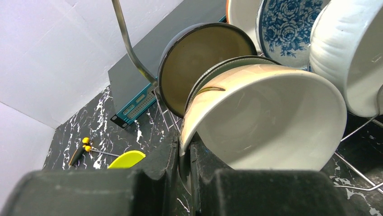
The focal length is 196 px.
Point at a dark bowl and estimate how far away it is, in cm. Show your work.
Location: (203, 63)
Edges: (160, 91), (237, 27)
Size in pixels = sqrt((237 - 160)^2 + (91 - 27)^2) = 100 px
Physical size ≈ 10.7 cm
Distance from the camera = focal length * physical size / size in pixels = 196 * 10.7 / 100 = 21.0 cm
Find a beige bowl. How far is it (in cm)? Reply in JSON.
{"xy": [271, 121], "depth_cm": 16.4}
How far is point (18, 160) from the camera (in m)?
0.571
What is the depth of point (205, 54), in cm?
22.2
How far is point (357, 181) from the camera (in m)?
0.176
